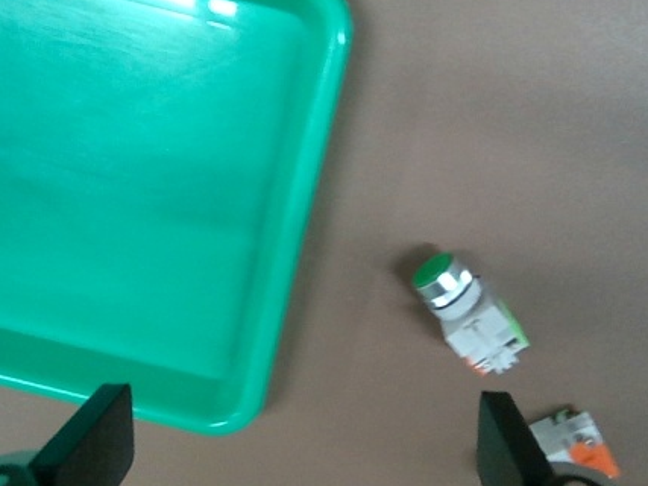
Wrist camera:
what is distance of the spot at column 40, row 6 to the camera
Roughly 28.1 cm.
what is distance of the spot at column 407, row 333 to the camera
Roughly 33.2 cm.
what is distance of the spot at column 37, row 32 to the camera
Roughly 28.6 cm.
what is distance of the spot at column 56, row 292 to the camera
Roughly 33.7 cm.
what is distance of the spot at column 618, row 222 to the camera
Roughly 30.1 cm.
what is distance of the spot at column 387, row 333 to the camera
Roughly 33.3 cm.
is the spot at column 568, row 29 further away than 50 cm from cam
No
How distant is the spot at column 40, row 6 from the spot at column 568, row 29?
Estimated: 25.5 cm.
